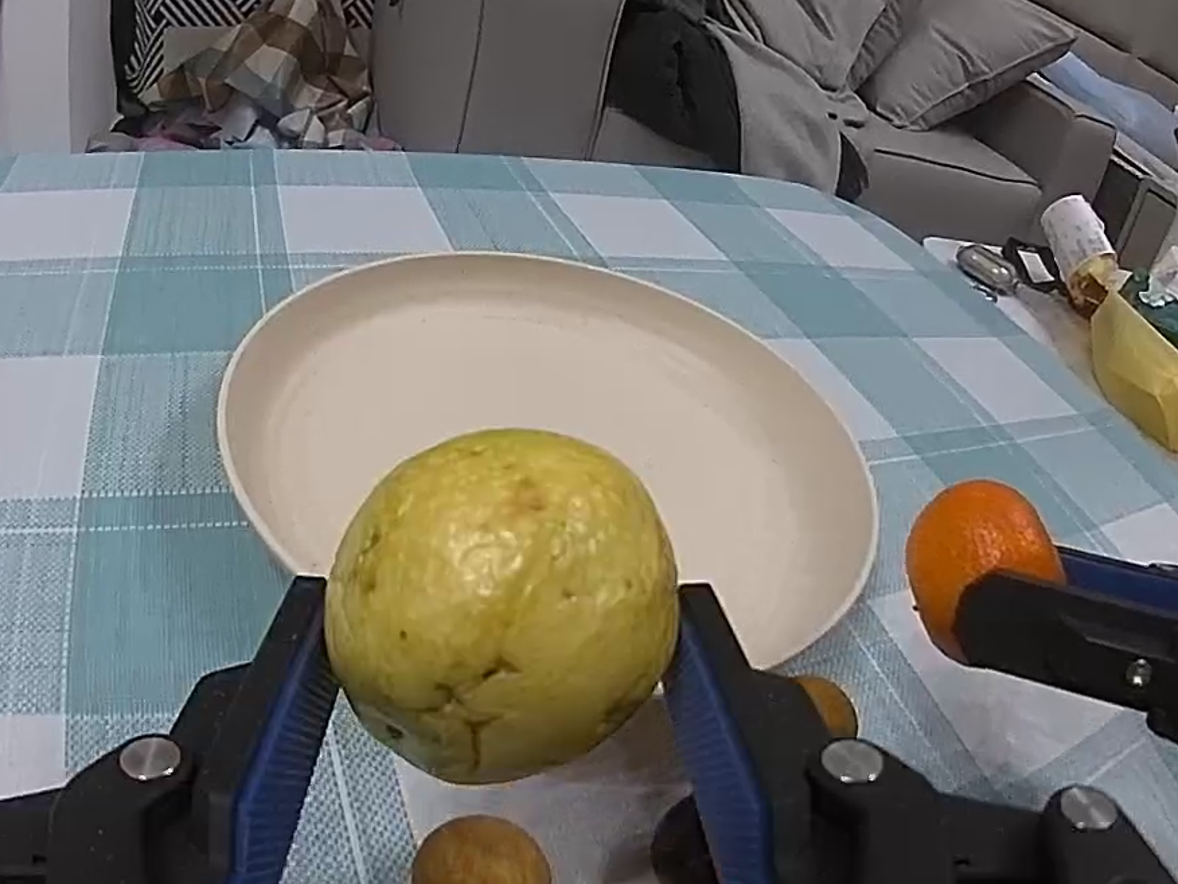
- Which would the camera see as farther away: the yellow bag at pixel (1146, 376) or the yellow-green fruit at pixel (504, 588)?
- The farther one is the yellow bag.
- For a two-finger grasp, how wide is the yellow-green fruit at pixel (504, 588)?
- About 0.046 meters across.
- Find the distance between the yellow-green fruit at pixel (504, 588) and the yellow bag at pixel (1146, 376).
- roughly 0.686 meters
